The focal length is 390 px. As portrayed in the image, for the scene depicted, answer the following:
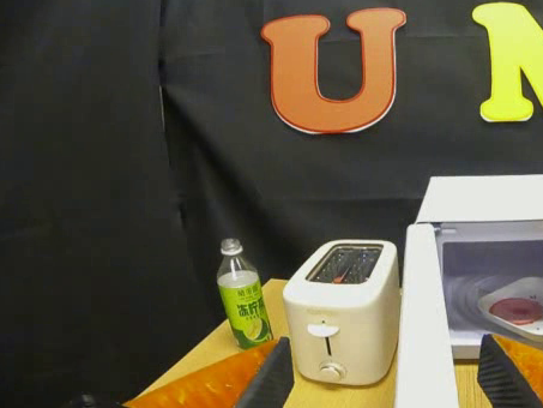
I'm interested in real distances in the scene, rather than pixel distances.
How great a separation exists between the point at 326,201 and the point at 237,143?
0.229m

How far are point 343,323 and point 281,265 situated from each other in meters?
0.457

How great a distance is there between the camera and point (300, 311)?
0.417 metres

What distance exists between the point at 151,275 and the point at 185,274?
89mm

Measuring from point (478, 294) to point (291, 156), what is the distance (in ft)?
1.512

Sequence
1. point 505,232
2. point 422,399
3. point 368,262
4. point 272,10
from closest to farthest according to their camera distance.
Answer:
1. point 422,399
2. point 505,232
3. point 368,262
4. point 272,10

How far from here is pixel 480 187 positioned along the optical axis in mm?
476

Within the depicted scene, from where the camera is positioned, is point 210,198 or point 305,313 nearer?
point 305,313

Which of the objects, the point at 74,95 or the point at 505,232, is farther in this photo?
the point at 74,95

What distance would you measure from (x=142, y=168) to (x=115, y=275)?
9.88 inches

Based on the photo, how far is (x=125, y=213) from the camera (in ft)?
2.475

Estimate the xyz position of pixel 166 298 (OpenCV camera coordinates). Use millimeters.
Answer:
(-250, 237, 830)

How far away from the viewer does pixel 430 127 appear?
0.663 metres

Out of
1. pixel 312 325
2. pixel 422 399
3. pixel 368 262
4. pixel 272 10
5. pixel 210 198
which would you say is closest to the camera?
pixel 422 399

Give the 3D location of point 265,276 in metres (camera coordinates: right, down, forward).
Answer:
(-0.020, 0.187, 0.870)

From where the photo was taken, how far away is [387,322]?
0.427 meters

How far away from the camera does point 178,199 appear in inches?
33.29

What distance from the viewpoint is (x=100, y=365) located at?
703 millimetres

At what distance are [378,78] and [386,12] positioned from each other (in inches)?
6.31

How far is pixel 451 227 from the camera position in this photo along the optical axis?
0.352m

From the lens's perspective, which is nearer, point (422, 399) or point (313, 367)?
point (422, 399)

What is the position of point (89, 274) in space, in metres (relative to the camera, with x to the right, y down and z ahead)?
(-0.376, 0.158, 0.698)

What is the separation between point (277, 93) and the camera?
75.3 cm
